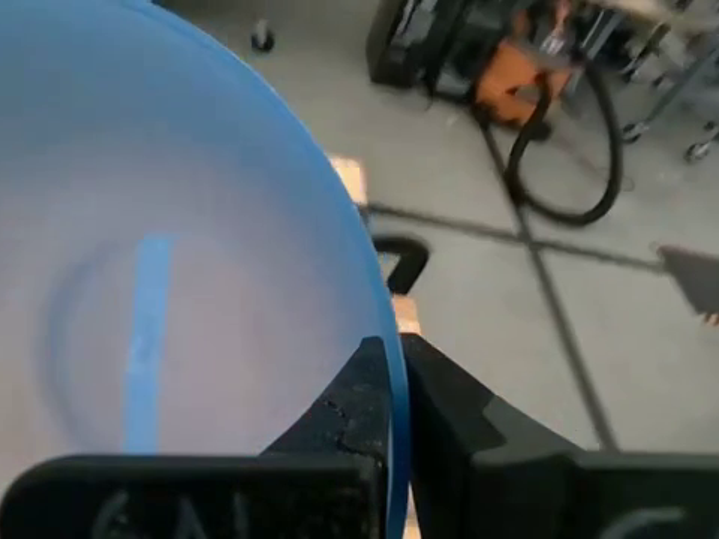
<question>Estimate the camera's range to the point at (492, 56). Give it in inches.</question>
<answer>102.4 in</answer>
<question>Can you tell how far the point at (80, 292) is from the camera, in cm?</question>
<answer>15.0 cm</answer>
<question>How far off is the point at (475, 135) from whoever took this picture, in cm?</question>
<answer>259.4 cm</answer>
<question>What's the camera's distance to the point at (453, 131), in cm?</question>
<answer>256.0 cm</answer>
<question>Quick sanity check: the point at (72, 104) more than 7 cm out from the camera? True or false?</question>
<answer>true</answer>
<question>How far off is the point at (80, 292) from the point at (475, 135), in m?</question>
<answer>2.642 m</answer>
